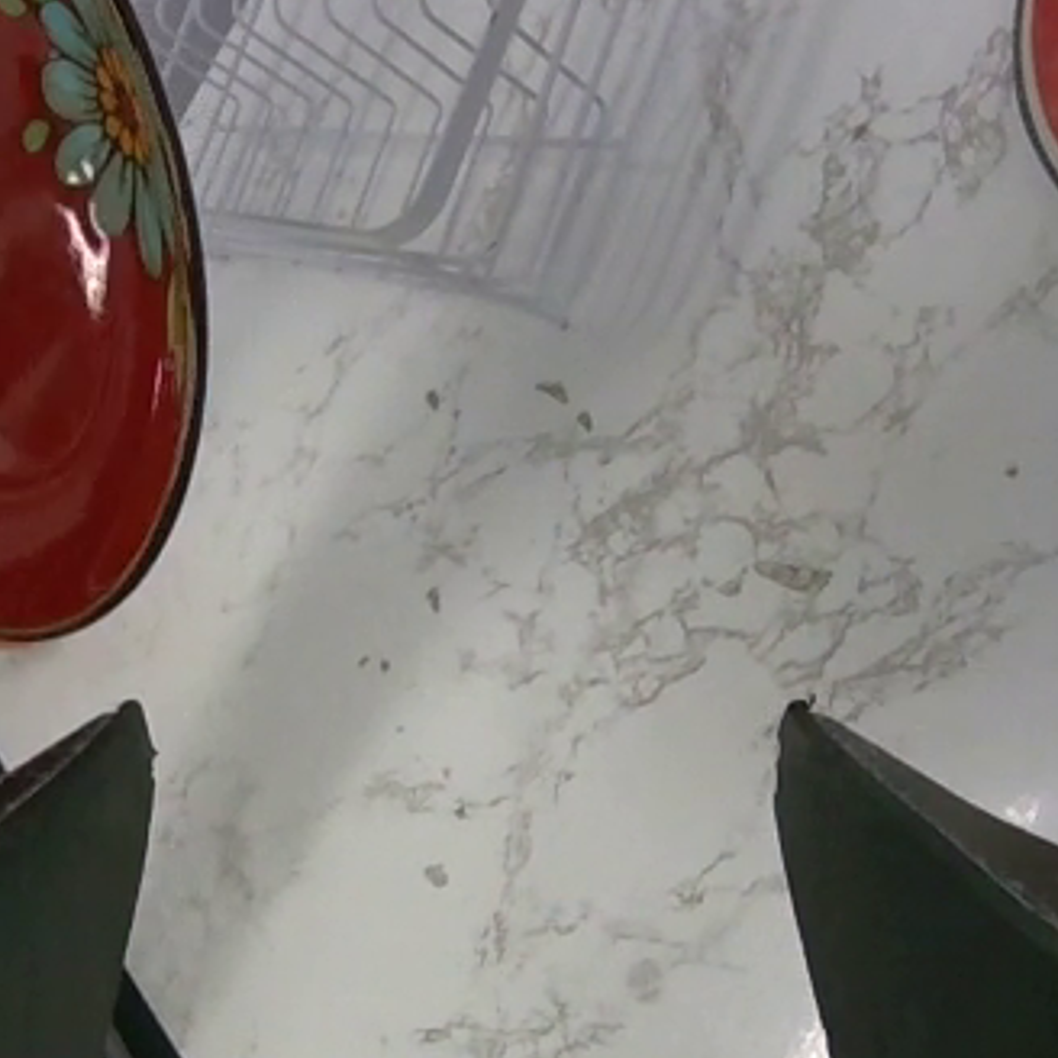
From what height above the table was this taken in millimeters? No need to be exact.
358
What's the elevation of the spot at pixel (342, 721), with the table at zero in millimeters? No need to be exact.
0
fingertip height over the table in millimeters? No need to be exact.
242
